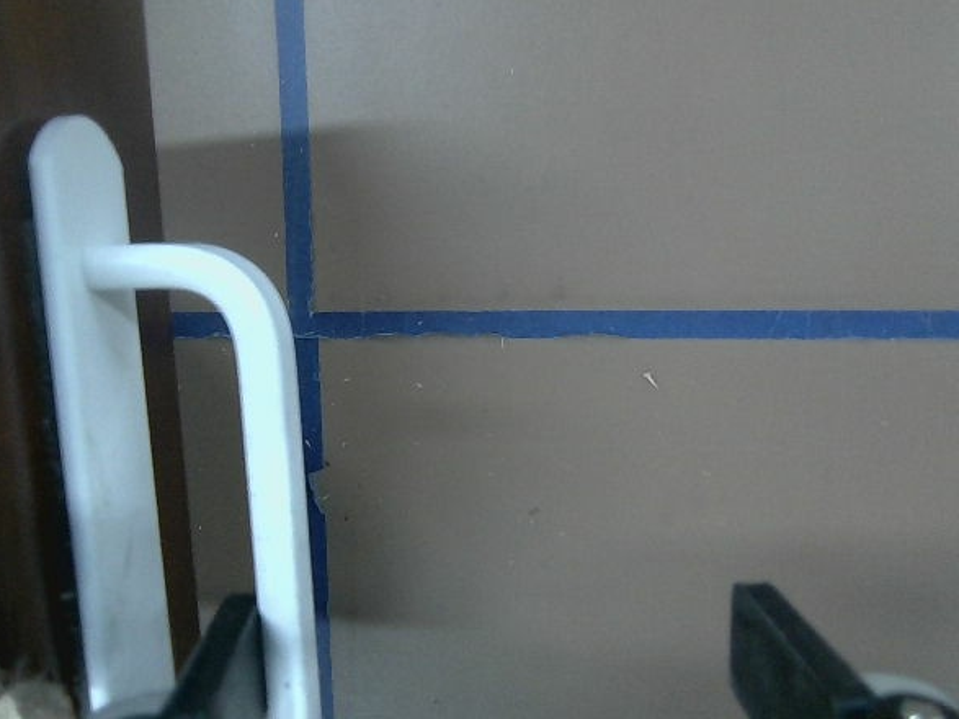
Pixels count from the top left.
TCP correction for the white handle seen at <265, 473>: left 0.043 m / up 0.035 m
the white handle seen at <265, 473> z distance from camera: 0.135 m
